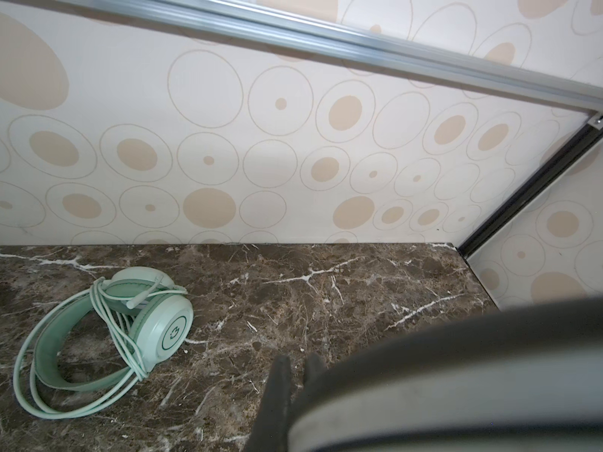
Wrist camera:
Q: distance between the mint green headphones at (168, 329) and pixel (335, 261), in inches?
15.4 in
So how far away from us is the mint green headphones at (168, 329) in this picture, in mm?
377 mm
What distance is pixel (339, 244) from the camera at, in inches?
26.8 in
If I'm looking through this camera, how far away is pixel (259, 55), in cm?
34.6 cm
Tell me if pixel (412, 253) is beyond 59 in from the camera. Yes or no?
No
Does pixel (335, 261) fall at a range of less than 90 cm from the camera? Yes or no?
Yes
